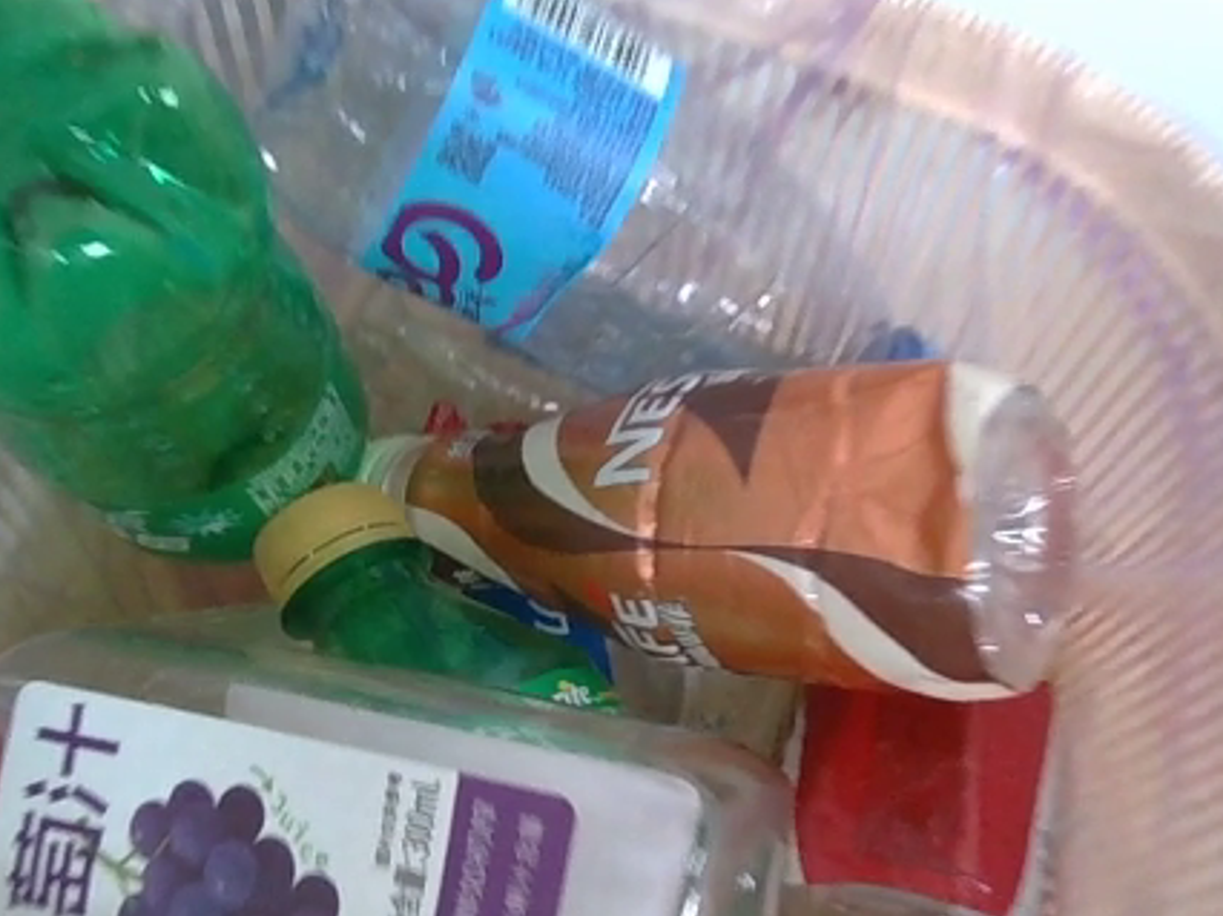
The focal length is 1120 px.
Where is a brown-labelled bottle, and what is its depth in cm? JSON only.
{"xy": [796, 558], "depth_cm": 18.8}
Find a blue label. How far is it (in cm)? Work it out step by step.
Position in the image: (495, 153)
Endpoints: (451, 309), (603, 9)
Size in the image = sqrt((603 - 451)^2 + (309 - 9)^2) = 336 px
Real size: about 6.6 cm
Depth = focal length * real size / size in the image = 1120 * 6.6 / 336 = 22.0 cm
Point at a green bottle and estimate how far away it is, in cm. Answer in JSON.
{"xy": [93, 256], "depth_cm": 14.9}
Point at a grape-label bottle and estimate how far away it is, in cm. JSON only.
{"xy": [282, 874], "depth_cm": 15.1}
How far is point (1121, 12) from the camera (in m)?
0.612
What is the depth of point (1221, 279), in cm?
21.5
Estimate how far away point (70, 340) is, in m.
0.154
